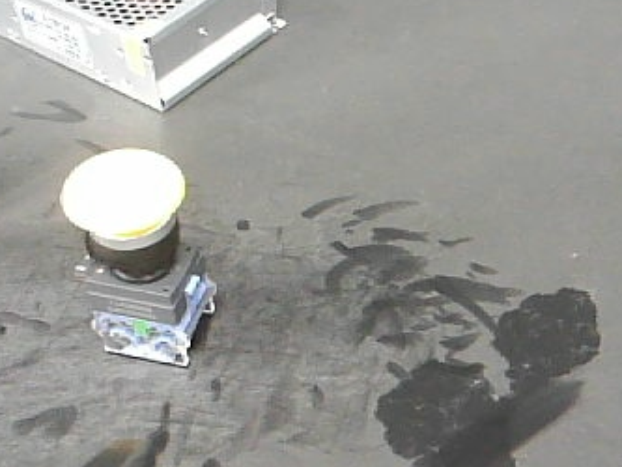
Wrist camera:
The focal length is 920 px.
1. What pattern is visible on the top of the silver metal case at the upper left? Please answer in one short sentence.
The top of the case is perforated with a pattern of many small holes.
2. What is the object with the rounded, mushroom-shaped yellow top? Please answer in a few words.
A push-button switch
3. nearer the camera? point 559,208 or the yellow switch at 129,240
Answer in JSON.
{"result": "yellow switch at 129,240"}
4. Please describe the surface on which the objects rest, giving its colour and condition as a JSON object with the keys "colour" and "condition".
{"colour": "dark grey", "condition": "marked with black smudges and stains"}
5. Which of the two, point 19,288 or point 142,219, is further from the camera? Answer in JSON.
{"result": "point 19,288"}
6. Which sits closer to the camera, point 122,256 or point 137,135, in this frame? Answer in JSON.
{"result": "point 122,256"}
